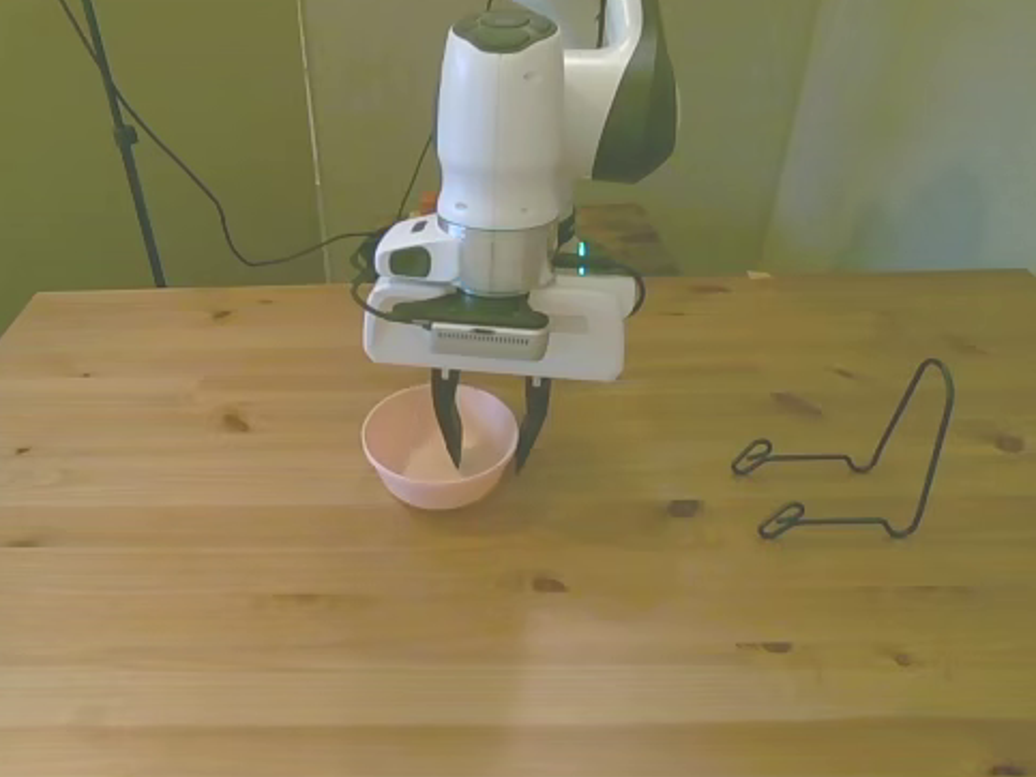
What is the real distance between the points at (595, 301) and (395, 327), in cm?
15.0
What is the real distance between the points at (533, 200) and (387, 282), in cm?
12.4
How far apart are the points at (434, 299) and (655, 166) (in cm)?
19.2
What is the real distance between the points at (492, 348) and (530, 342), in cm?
3.0
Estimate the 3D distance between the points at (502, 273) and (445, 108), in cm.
11.7
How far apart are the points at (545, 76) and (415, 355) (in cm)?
22.9
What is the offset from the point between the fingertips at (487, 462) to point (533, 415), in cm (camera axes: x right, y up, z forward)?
3.2, 4.3, -4.2
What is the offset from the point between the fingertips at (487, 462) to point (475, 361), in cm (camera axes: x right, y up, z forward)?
-1.5, 8.5, -6.1
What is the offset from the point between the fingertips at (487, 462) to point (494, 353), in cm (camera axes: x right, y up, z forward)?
-0.1, 9.2, -6.8
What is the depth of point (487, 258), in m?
0.581
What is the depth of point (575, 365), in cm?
63.2
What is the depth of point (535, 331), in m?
0.627
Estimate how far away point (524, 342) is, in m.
0.632
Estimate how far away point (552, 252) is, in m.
0.602
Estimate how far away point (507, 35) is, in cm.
53.1
